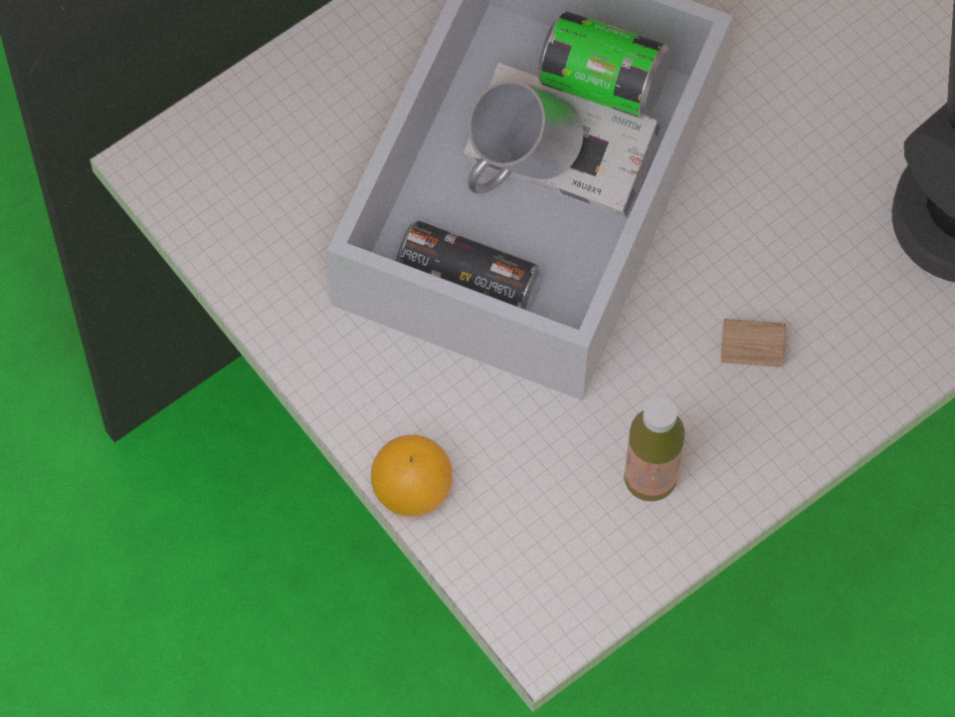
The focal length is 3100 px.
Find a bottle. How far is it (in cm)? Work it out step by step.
Pixel: (654, 450)
Edges: (627, 444), (681, 452)
Size in pixels = sqrt((681 - 627)^2 + (452 - 444)^2) = 55 px
True size: about 5.0 cm
Depth = focal length * true size / size in pixels = 3100 * 5.0 / 55 = 281.8 cm
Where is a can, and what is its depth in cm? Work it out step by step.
Pixel: (471, 264)
Edges: (403, 239), (538, 290)
Size in pixels = sqrt((538 - 403)^2 + (290 - 239)^2) = 144 px
True size: about 13.8 cm
Depth = focal length * true size / size in pixels = 3100 * 13.8 / 144 = 297.1 cm
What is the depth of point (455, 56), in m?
3.047
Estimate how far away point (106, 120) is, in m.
3.237
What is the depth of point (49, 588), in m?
3.824
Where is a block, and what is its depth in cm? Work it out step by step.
Pixel: (753, 343)
Edges: (721, 340), (784, 345)
Size in pixels = sqrt((784 - 721)^2 + (345 - 340)^2) = 63 px
True size: about 5.9 cm
Depth = focal length * true size / size in pixels = 3100 * 5.9 / 63 = 290.3 cm
